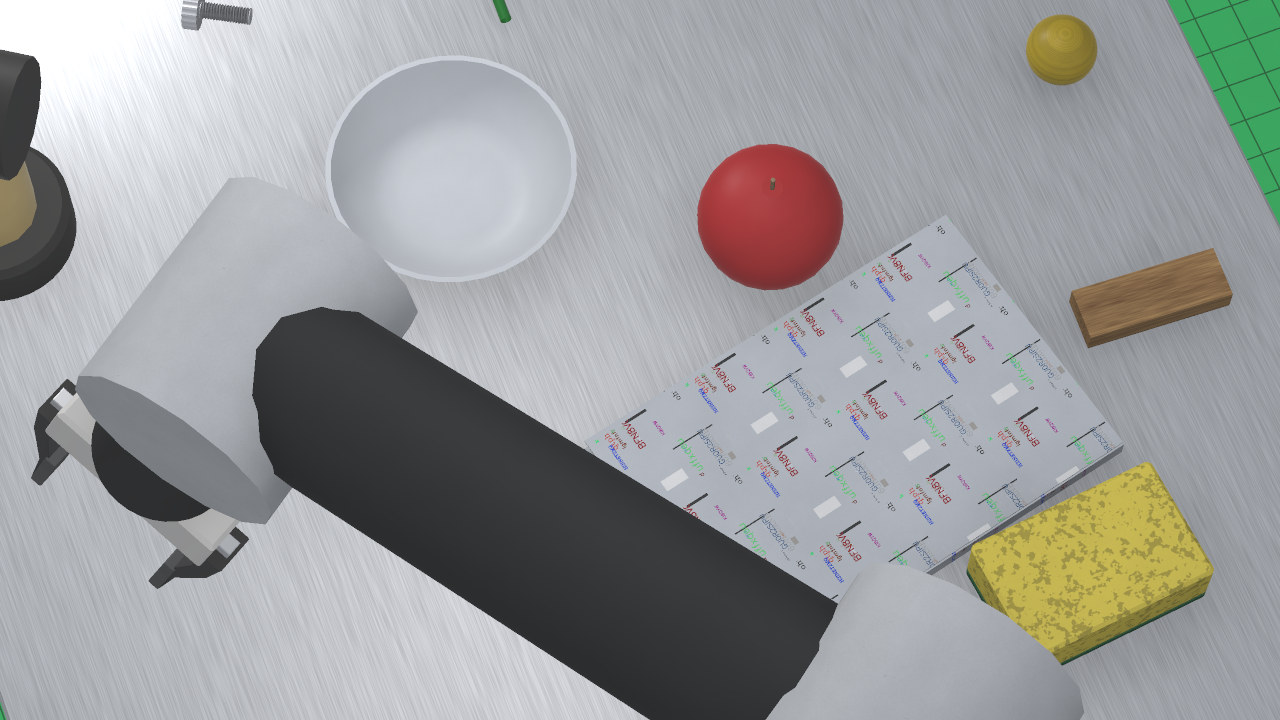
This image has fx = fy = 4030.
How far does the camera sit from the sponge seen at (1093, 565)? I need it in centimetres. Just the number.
211
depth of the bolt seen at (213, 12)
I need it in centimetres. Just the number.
226
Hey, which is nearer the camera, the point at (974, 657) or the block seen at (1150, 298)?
point at (974, 657)
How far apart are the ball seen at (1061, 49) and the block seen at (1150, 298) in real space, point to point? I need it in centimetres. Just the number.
15
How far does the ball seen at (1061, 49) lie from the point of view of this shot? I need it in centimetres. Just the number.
223
